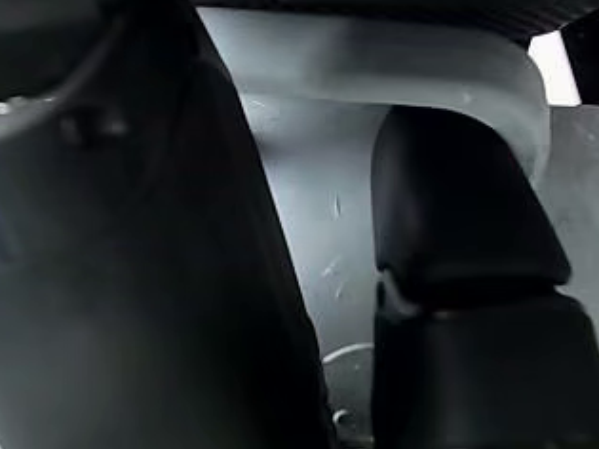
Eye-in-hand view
Would you say the spot at pixel (501, 263) lies more than 10 centimetres from where the camera is? Yes or no?
No.
is the spot at pixel (310, 18) more distant from the lens than the spot at pixel (107, 149)
Yes or no?
Yes.
How much distance separates the camera from the spot at pixel (204, 423)?
It's 6.6 centimetres away.
Estimate the distance that separates the spot at pixel (501, 263) and the spot at pixel (447, 99).
approx 2.5 centimetres
does the spot at pixel (567, 358) exceed 10 centimetres in distance from the camera
Yes or no?
No.
Please report the distance between the lens and the spot at pixel (523, 202).
The spot at pixel (523, 202) sits about 7.0 centimetres away.
